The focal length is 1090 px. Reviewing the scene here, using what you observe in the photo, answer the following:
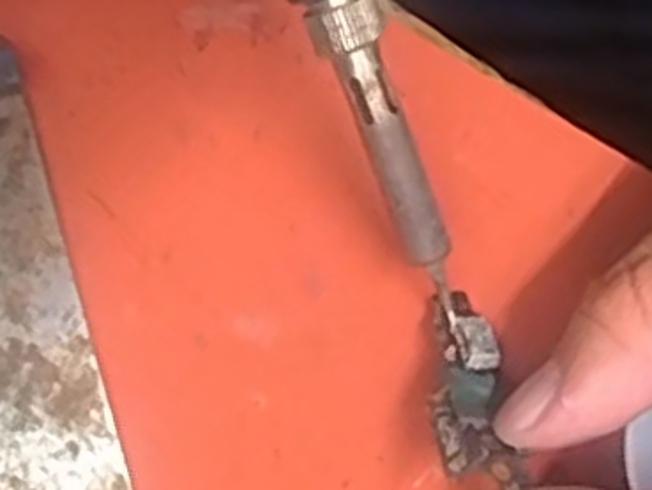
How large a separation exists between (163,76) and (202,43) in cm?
1.1

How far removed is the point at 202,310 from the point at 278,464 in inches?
1.31

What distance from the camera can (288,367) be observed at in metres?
0.215

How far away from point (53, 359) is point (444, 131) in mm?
90

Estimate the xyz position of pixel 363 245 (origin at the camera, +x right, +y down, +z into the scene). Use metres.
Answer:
(0.007, 0.000, 0.220)

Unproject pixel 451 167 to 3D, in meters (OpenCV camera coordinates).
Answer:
(0.025, -0.016, 0.222)

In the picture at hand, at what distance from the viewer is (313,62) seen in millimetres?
224

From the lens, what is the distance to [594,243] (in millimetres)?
222

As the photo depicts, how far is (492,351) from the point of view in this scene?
21.2 centimetres

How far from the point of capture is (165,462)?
208 millimetres

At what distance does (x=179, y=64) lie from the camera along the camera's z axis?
0.222 metres

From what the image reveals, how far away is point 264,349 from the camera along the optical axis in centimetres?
21.5

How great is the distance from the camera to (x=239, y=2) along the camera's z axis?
22.5 centimetres

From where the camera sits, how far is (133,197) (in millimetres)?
216

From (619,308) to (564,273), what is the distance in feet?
0.110

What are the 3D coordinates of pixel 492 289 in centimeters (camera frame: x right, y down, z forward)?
(3.2, 0.9, 22.0)

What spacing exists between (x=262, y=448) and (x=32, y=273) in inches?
2.22
